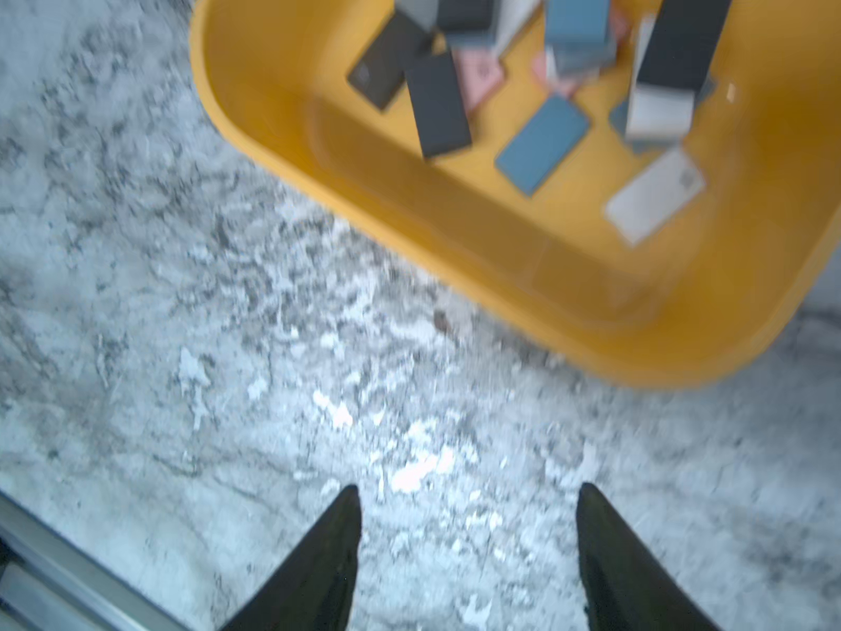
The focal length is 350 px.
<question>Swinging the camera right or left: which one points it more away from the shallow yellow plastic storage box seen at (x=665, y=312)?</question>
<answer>left</answer>
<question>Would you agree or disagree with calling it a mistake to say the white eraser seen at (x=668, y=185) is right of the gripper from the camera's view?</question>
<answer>disagree</answer>
